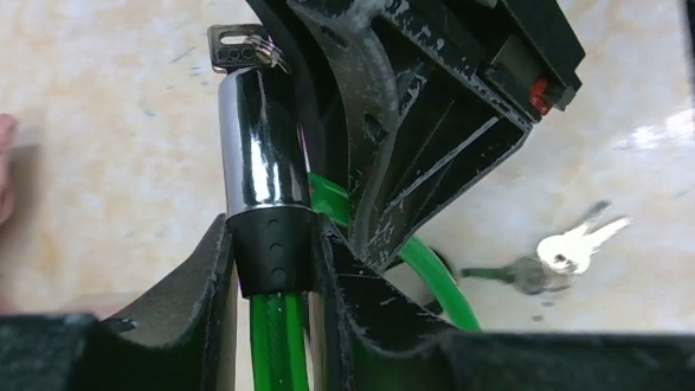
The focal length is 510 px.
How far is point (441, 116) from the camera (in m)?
0.15
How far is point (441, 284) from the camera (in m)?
0.19
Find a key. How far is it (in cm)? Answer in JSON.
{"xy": [566, 250], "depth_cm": 26.0}
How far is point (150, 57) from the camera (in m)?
0.44
